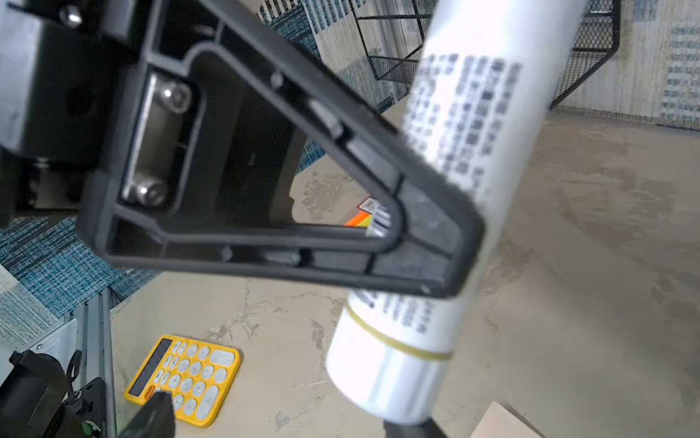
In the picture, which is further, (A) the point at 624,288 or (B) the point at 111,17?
(A) the point at 624,288

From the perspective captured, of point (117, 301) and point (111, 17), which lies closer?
point (111, 17)

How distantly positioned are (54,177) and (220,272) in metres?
0.05

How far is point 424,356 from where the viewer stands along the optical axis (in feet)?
0.25

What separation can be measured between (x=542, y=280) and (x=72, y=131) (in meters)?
0.42

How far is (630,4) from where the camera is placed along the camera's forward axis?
494 millimetres

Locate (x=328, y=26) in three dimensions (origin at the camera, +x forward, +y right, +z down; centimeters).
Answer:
(72.2, -4.7, -35.3)

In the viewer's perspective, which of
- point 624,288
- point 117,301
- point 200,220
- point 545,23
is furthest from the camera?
point 117,301

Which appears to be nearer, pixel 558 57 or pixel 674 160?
pixel 558 57

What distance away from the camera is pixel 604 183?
474 mm

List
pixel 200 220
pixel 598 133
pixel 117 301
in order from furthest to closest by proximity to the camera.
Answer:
pixel 117 301 → pixel 598 133 → pixel 200 220

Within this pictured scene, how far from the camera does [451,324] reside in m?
0.08

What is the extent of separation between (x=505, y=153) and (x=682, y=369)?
1.128ft

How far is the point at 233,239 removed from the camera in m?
0.08

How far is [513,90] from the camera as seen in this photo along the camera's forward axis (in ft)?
0.23

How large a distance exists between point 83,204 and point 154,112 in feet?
0.10

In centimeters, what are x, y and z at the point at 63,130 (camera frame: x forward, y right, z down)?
(7.2, -6.4, -1.8)

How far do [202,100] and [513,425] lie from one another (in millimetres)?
330

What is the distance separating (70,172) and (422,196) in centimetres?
8.3

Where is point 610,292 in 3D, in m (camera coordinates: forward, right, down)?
(0.380, 0.222, 0.059)

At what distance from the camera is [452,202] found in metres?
0.07

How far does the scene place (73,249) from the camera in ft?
1.92

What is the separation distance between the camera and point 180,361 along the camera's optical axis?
1.440 feet
